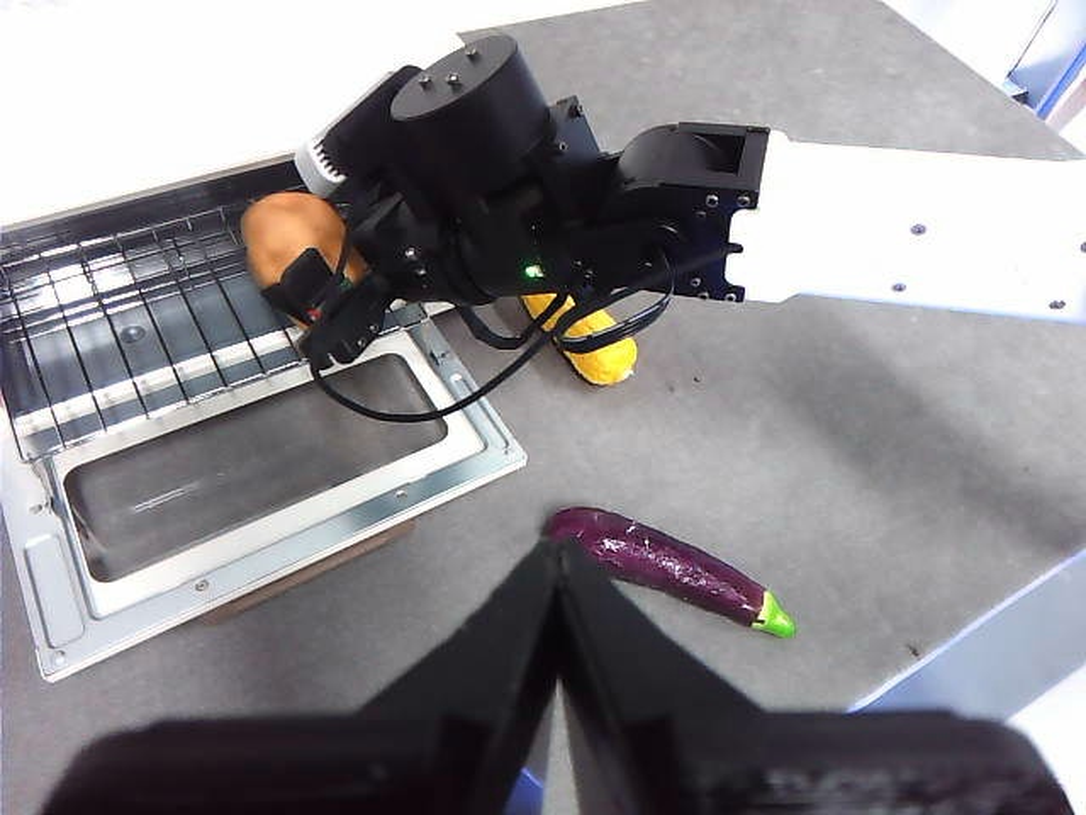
(1) How long is it, the eggplant at [662, 569]? Answer in cm. Roughly is fine.
Solution: 17
(2) depth of the open oven at [257, 427]
Answer in cm. Roughly is fine.
Solution: 55
(3) What depth does the camera see the eggplant at [662, 569] at? Answer in cm. Roughly is fine.
Solution: 49
(4) For my lab report, what is the width of the eggplant at [662, 569]? Answer in cm. Roughly is fine.
Solution: 3
